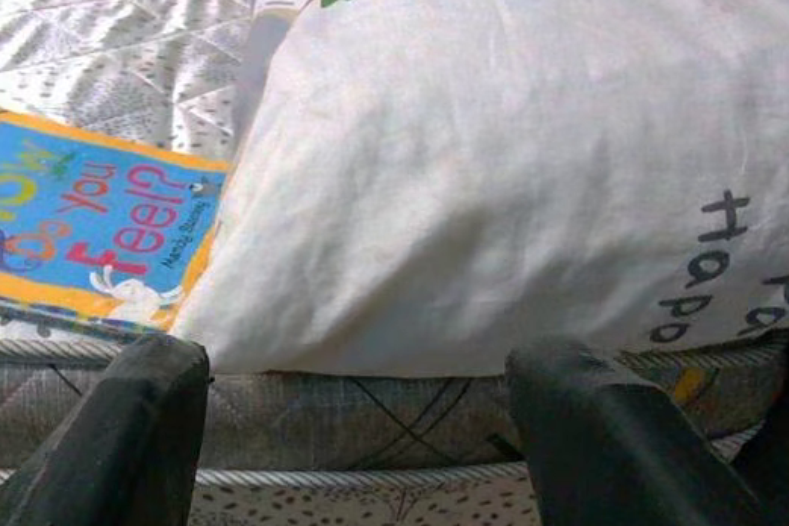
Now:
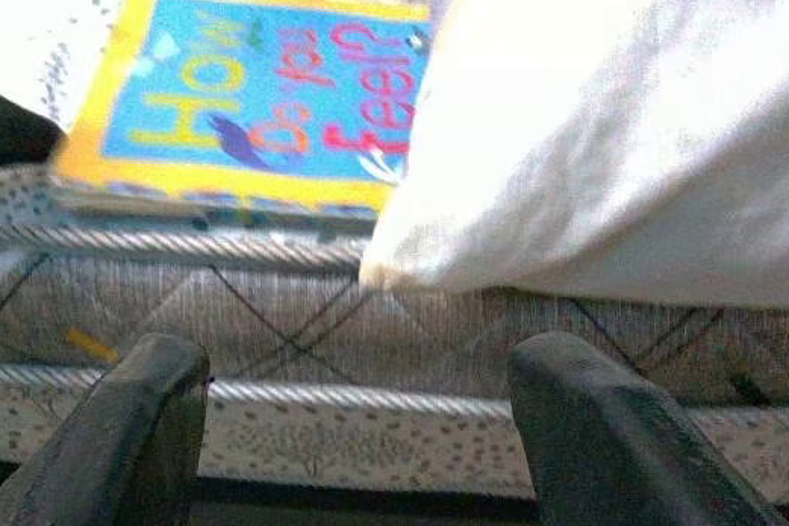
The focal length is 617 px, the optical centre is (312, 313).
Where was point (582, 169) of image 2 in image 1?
[315, 276]
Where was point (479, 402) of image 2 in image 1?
[295, 474]
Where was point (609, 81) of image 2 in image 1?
[326, 215]
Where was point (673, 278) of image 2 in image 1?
[405, 355]
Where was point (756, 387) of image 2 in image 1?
[511, 446]
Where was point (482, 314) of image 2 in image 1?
[283, 395]
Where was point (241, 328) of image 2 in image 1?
hidden
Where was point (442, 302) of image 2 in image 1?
[249, 386]
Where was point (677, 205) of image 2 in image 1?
[387, 300]
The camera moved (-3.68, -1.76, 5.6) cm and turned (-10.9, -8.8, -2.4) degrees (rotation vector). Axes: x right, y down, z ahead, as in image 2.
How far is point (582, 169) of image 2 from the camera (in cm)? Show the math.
In image 1: (315, 276)
Lens distortion: small
Without the rotation = (315, 276) rotated by (10.9, 8.8, 2.4) degrees = (417, 156)
Shift in x = 417 - 582 = -165 px
Pixels from centre = 417 - 312 = 105 px
Depth = (focal length * move right - pixels from centre * move ahead) / shift = (617 * (-3.68) - 105 * 5.6) / (-165) = (-2270.56 - 588) / (-165) = -2858.56 / (-165) = 17.3 cm
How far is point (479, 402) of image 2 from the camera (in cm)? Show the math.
In image 1: (295, 474)
Lens distortion: small
Without the rotation = (295, 474) rotated by (10.9, 8.8, 2.4) degrees = (385, 355)
Shift in x = 385 - 479 = -94 px
Pixels from centre = 385 - 312 = 73 px
Depth = (focal length * move right - pixels from centre * move ahead) / shift = (617 * (-3.68) - 73 * 5.6) / (-94) = (-2270.56 - 408.8) / (-94) = -2679.36 / (-94) = 28.5 cm
